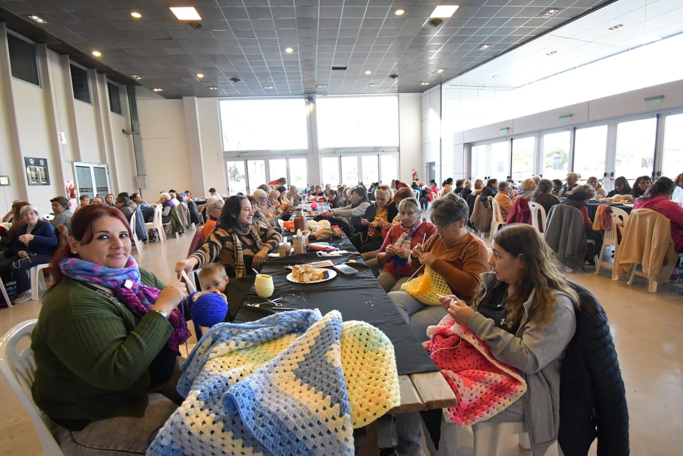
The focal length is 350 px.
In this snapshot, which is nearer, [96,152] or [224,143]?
[96,152]

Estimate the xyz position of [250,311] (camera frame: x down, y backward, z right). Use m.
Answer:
(0.39, -1.62, -0.42)

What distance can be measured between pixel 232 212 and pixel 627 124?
8901 millimetres

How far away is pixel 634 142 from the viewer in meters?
7.58

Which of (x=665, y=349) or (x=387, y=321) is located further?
(x=665, y=349)

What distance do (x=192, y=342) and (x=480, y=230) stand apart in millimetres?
5836

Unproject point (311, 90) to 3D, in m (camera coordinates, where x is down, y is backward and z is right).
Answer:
(-5.09, -12.99, -1.11)

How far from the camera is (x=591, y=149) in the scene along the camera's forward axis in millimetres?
8531

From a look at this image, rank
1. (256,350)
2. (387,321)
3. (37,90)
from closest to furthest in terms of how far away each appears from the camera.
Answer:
(256,350) → (387,321) → (37,90)

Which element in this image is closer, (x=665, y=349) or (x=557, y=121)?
(x=665, y=349)

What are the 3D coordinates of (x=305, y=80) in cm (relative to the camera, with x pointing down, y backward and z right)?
(-485, -1159, -118)

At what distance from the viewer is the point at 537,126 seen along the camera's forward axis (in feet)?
31.5

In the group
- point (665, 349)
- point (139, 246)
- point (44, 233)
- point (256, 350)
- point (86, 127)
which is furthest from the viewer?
point (86, 127)

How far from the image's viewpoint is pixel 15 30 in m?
7.49

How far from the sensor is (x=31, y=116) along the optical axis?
8.03 meters

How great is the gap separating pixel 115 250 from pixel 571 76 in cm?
1199

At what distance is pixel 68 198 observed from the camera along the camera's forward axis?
29.5 ft

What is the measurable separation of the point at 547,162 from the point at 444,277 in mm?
9470

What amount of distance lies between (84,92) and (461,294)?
1243 centimetres

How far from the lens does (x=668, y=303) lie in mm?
3355

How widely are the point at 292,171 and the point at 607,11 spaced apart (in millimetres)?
10753

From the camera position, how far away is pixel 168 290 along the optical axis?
121 centimetres

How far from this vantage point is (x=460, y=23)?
7.29 meters
